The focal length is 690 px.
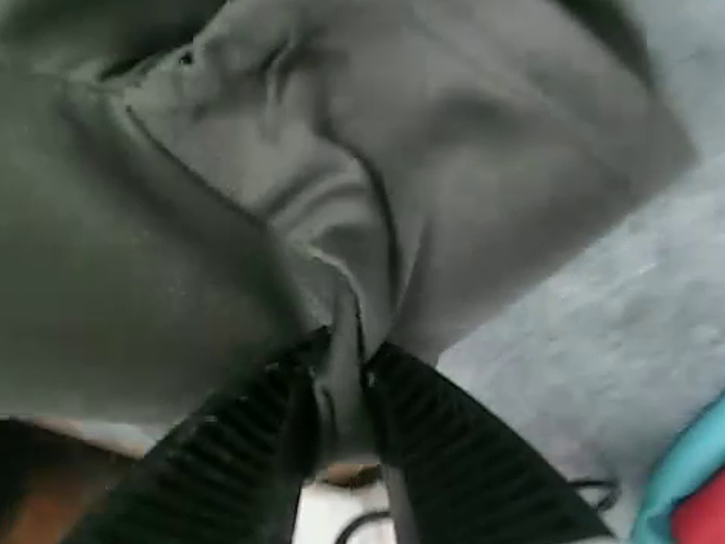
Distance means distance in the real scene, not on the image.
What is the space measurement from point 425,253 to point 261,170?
4.4cm

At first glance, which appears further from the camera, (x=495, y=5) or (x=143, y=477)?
(x=495, y=5)

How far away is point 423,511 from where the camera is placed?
0.092 m

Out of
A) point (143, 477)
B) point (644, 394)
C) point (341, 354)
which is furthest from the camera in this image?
point (644, 394)

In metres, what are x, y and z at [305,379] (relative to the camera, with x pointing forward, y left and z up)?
(0.121, 0.010, -0.018)

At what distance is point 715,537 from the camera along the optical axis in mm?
208

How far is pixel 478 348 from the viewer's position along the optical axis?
8.55 inches

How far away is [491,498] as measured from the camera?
92 millimetres

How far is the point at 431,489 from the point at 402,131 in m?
0.089

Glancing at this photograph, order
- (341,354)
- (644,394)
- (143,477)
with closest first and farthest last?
(143,477) → (341,354) → (644,394)

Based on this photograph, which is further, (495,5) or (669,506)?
(669,506)

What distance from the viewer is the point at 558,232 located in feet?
0.556

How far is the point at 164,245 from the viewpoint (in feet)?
0.563

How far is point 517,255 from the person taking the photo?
0.171 metres

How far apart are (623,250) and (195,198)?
0.113 metres

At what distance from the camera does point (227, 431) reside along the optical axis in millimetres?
105

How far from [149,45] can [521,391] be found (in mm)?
151

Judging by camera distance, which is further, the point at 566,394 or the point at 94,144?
the point at 566,394

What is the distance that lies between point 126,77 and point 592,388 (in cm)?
16.3

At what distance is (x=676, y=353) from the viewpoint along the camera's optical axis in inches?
8.09

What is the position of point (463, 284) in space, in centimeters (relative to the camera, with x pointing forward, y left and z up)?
(17.3, -2.5, -0.3)

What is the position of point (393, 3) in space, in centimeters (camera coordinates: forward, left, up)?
(14.9, -0.7, 5.8)

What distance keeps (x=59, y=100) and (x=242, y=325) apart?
7.0 centimetres
